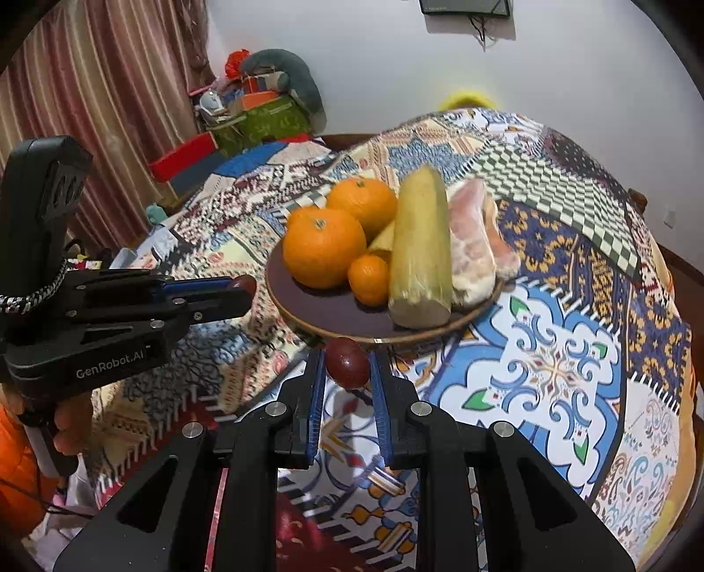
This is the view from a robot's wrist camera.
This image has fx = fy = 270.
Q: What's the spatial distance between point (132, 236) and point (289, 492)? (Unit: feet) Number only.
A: 6.2
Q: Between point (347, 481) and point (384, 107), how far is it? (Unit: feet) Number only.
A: 5.2
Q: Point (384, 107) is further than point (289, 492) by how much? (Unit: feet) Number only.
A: 3.6
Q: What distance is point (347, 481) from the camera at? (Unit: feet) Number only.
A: 0.4
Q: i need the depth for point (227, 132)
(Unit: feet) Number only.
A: 4.4
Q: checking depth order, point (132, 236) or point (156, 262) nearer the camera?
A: point (156, 262)
